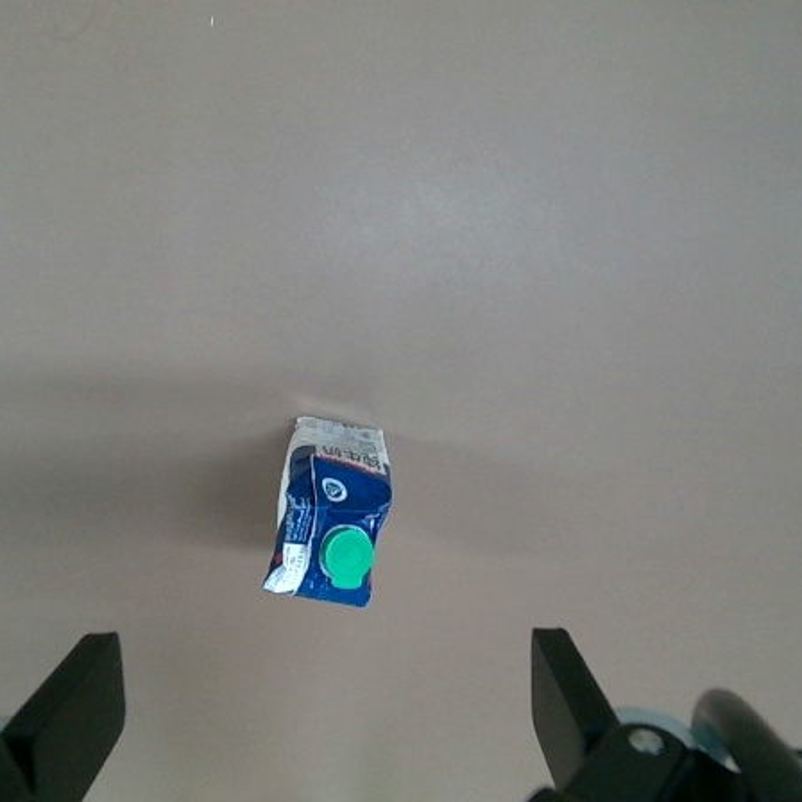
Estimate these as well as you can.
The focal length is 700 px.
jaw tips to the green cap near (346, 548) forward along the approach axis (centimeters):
24.4
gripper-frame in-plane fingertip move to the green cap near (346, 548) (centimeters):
left by 0.3 / down by 6.4
